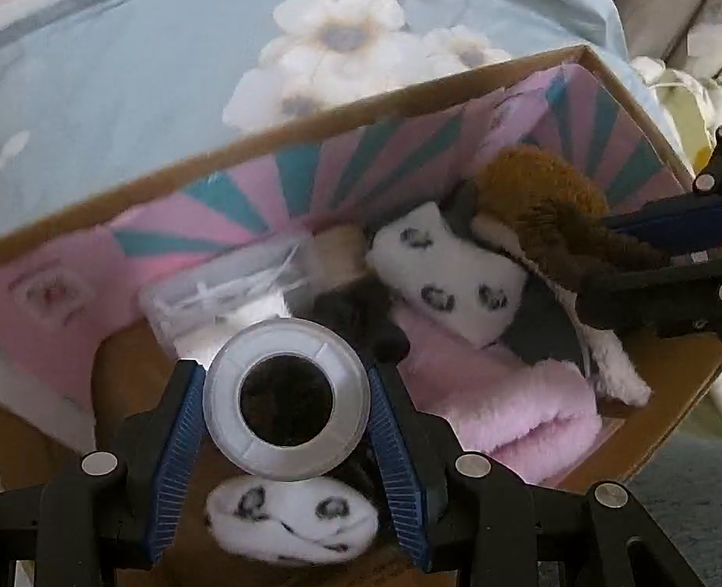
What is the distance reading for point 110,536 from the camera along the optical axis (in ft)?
0.198

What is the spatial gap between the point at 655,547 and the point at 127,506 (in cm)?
9.0

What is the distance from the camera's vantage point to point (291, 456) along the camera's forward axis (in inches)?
4.21

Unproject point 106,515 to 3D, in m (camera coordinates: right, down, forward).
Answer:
(-0.040, 0.037, 0.064)

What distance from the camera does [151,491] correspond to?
0.070 m

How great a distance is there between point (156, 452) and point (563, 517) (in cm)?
7.5

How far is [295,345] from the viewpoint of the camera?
11.1cm

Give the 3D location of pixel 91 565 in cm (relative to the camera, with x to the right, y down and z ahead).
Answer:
(-3.6, 3.8, 5.0)

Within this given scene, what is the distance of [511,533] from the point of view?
0.065 m

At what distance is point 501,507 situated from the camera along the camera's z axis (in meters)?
0.071

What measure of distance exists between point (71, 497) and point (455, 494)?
65 mm

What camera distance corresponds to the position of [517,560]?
6.0 centimetres

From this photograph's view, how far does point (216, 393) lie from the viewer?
107 millimetres
